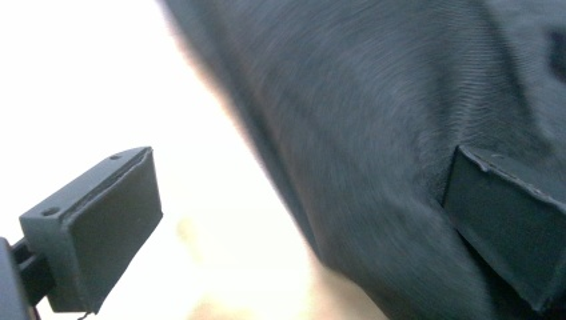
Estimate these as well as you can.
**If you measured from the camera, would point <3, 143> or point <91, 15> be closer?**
point <3, 143>

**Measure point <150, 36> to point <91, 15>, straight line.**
4.0 cm

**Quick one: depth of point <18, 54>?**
15.0 cm

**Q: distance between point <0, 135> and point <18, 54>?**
4.8 cm

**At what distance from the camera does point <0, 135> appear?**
13.2 cm

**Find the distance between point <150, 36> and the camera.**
14.9 cm

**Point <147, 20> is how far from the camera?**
15.3 cm

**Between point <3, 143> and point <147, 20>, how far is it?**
8.9 cm

